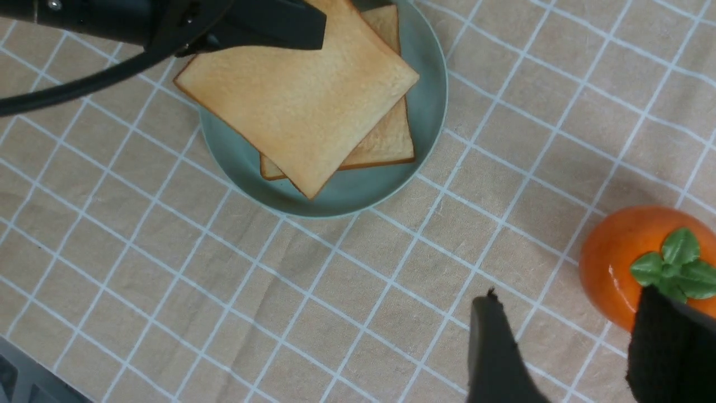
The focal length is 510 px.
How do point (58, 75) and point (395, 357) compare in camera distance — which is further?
point (58, 75)

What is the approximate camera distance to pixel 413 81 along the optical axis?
352mm

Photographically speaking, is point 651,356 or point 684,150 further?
point 684,150

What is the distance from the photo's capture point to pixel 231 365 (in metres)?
0.385

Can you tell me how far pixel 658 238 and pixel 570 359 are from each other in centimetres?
10.8

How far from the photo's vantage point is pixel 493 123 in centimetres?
38.5

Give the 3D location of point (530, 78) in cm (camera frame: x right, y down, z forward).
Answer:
(12.3, -10.0, 38.6)

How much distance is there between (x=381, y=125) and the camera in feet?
1.237

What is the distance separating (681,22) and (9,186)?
21.40 inches

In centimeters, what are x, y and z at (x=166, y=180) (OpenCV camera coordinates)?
(-16.1, -2.4, 40.7)

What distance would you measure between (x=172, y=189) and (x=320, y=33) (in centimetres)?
18.8

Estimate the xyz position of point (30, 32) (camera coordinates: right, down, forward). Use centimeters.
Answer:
(-29.7, -15.6, 44.6)

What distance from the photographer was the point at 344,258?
1.267 ft

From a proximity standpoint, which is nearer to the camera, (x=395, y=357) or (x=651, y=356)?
(x=651, y=356)

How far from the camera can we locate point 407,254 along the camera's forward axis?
38.2cm

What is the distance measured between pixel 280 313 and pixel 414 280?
0.105 m

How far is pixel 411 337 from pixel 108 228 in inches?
10.02

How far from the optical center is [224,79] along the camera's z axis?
0.355 m

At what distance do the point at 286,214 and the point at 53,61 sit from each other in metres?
0.257

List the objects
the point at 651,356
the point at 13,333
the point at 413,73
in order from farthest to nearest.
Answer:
the point at 13,333, the point at 413,73, the point at 651,356

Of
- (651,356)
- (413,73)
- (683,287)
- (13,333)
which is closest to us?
(651,356)

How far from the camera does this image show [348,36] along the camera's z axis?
35.2 centimetres

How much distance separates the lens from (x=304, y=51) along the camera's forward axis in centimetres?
35.4
